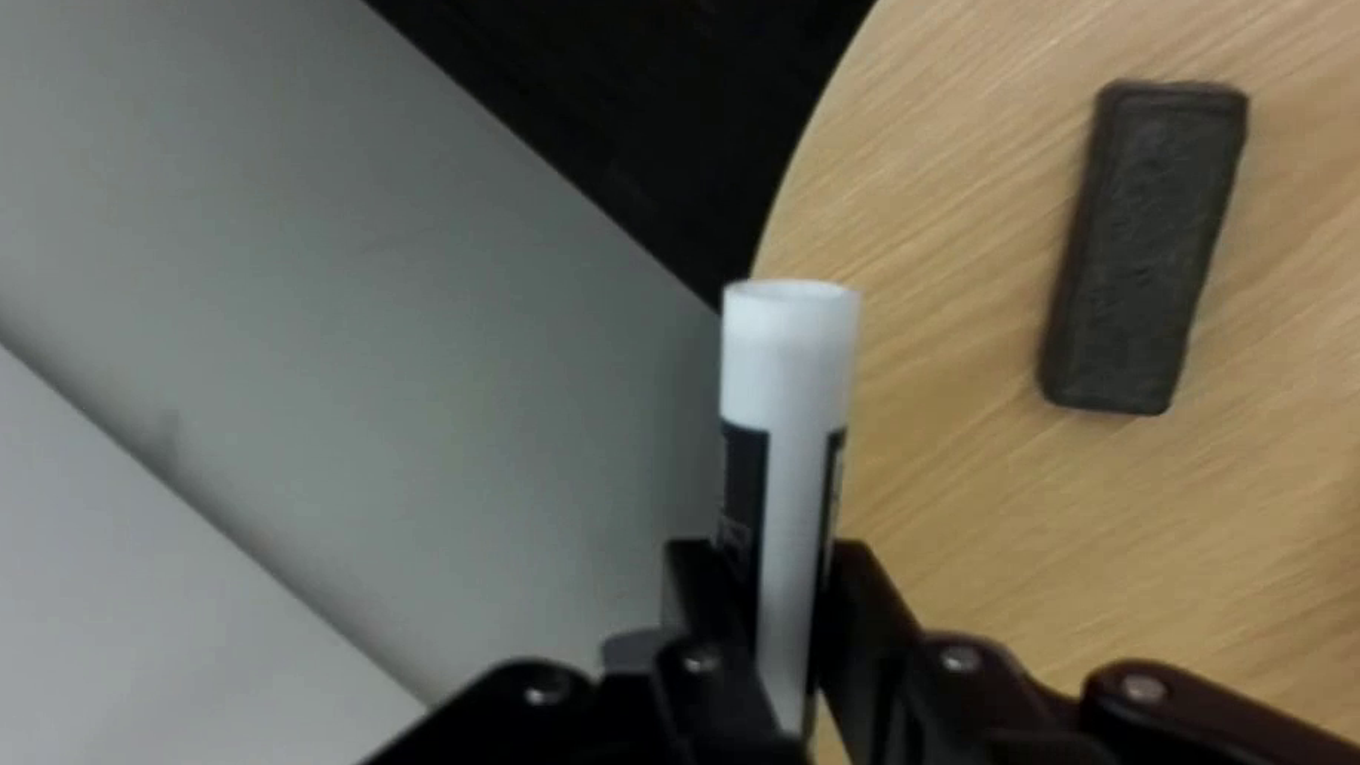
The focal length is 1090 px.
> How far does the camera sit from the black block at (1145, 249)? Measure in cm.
42.5cm.
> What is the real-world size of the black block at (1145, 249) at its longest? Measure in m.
0.129m.
